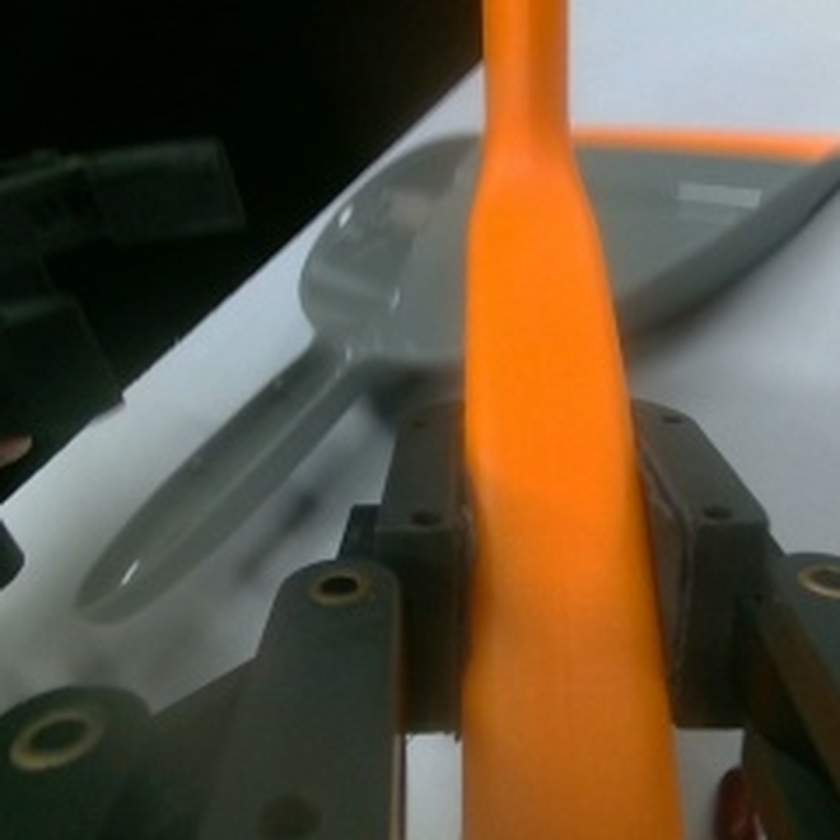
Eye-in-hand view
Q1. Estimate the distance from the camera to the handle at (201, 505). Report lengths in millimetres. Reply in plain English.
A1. 212 millimeters from the camera.

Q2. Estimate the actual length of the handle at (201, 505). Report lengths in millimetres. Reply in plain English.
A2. Roughly 101 millimeters.

